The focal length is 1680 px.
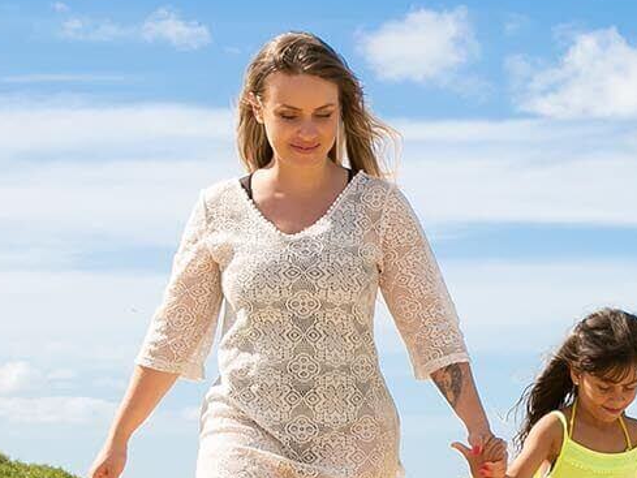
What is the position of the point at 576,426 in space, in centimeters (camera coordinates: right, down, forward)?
(76, 56, 492)

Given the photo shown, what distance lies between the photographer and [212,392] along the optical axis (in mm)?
4589

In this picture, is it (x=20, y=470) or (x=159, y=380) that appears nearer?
(x=159, y=380)

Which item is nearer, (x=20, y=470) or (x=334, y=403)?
(x=334, y=403)

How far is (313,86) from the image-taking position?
458cm

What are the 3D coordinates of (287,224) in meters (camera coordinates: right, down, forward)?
(-0.08, -0.04, 4.62)

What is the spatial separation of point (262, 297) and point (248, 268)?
0.09 metres

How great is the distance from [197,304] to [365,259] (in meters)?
0.53

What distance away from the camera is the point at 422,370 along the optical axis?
4.64 m

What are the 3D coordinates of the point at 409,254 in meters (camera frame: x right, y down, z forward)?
(0.25, 0.04, 4.64)

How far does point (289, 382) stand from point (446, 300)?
521 mm

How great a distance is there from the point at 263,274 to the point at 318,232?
0.60ft

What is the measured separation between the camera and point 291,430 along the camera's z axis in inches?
173

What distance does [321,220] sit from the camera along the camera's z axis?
459 centimetres

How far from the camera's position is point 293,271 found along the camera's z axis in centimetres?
449

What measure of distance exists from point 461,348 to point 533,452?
48cm

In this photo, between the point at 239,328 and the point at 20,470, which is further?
the point at 20,470

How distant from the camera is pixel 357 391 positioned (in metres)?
4.46

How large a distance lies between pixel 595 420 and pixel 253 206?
1.20 metres

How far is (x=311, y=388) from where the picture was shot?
175 inches

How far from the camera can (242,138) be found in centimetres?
501
